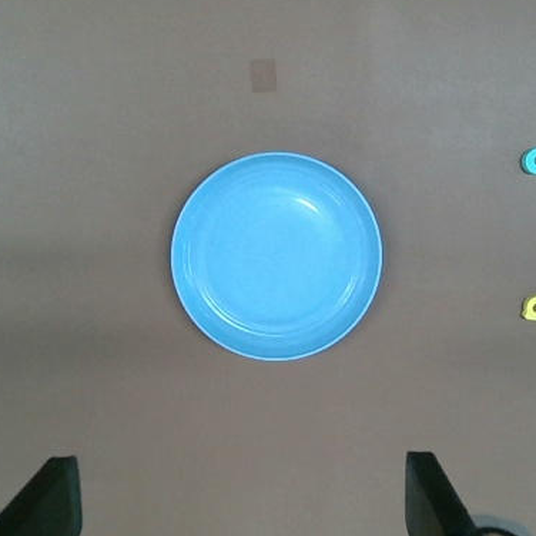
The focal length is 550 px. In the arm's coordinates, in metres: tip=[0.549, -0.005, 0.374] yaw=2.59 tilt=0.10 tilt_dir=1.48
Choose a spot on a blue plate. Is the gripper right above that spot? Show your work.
Blue plate: pixel (277, 258)
Spot straight below the gripper: (253, 255)
Error right in the picture ≈ 0.023 m
Error up in the picture ≈ -0.003 m
Picture right, in the arm's axes = (cos(yaw), sin(yaw)) = (cos(2.59), sin(2.59)) = (-0.852, 0.524)
Picture up, in the arm's axes = (-sin(yaw), cos(yaw)) = (-0.524, -0.852)
Move = error right · picture right + error up · picture up = 0.023 · (-0.852, 0.524) + (-0.003) · (-0.524, -0.852) = (-0.018, 0.015) m
Goal = tip + move = (0.549, -0.005) + (-0.018, 0.015) = (0.531, 0.010) m
Distance to move = √((-0.018)² + 0.015²) = 0.023 m
Lined up (within 0.02 m)? 0.023 ≥ 0.02, so no
